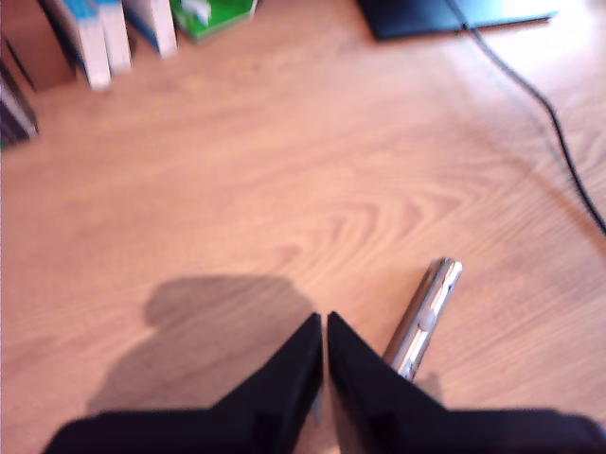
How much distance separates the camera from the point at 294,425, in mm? About 86 millimeters.
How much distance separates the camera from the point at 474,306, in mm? About 270 millimeters.
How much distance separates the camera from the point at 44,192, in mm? About 282 millimeters.
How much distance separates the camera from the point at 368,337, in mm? About 255 millimeters.
